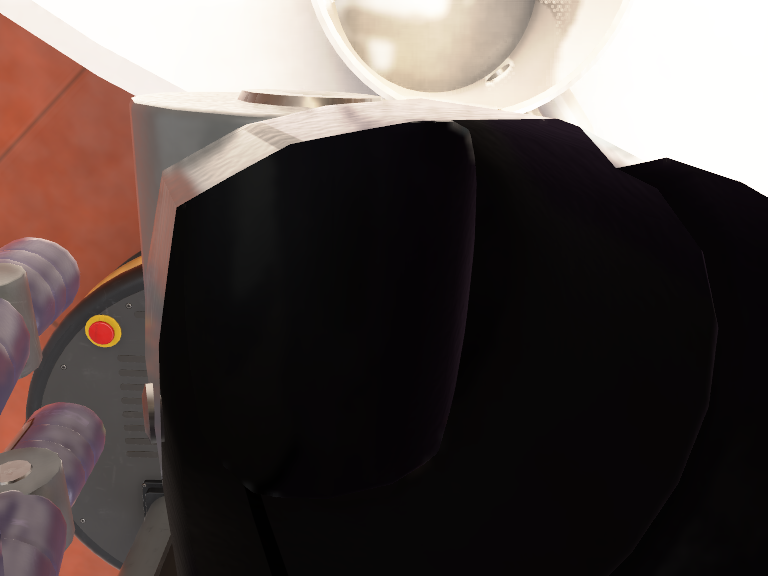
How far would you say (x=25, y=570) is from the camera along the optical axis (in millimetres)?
110

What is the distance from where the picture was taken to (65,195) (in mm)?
1030

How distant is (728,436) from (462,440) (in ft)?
0.05

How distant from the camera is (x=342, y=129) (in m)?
0.02

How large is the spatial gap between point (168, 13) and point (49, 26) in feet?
0.17

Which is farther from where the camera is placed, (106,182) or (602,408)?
(106,182)

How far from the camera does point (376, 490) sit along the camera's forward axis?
35 mm

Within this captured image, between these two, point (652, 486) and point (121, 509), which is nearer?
point (652, 486)

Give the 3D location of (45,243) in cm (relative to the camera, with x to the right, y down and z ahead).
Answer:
(-7.8, -1.0, 14.2)

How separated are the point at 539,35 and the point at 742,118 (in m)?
0.11

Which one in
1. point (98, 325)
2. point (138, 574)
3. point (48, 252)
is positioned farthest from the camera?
point (98, 325)

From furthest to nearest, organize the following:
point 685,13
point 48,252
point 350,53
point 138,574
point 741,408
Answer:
point 138,574, point 685,13, point 350,53, point 48,252, point 741,408

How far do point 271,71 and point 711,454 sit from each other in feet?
0.84

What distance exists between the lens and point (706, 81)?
264 millimetres

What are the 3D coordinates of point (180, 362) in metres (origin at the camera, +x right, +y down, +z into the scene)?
(-0.010, 0.004, 0.030)

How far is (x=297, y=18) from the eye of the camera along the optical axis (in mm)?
250

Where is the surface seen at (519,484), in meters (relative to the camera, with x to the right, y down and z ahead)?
(0.007, 0.010, 0.032)

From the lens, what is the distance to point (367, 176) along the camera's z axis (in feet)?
0.09

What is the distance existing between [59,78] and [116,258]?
0.979 feet

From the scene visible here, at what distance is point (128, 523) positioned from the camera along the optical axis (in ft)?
3.09

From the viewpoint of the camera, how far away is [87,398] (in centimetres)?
86.8

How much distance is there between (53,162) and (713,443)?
1.15 m
